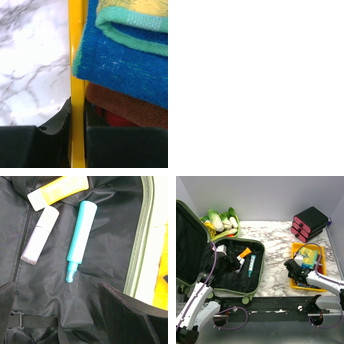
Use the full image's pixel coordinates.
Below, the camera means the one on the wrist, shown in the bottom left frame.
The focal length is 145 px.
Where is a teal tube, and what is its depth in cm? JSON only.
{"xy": [80, 238], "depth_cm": 30.6}
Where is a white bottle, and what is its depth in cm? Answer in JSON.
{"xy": [40, 235], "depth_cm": 27.6}
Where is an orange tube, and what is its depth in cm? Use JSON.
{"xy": [58, 188], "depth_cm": 26.9}
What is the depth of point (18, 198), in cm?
27.5
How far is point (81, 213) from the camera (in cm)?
30.5
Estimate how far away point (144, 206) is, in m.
0.273
